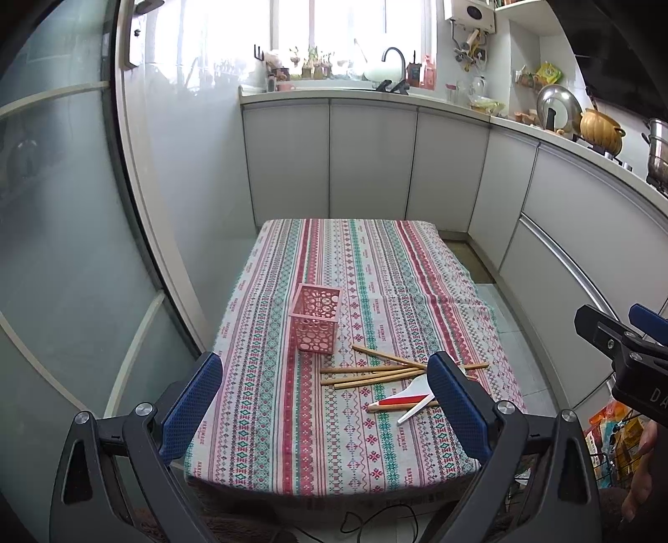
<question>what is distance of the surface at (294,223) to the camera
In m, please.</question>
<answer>approx. 0.857 metres</answer>
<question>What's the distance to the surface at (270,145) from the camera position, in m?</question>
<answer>approx. 1.073 metres</answer>
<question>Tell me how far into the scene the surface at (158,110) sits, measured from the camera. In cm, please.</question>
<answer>approx. 41.7 centimetres</answer>
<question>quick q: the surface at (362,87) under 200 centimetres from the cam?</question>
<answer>yes</answer>
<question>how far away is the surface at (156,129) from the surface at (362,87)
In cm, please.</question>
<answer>approx. 139.4 centimetres</answer>
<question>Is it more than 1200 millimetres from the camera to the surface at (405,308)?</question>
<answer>no</answer>
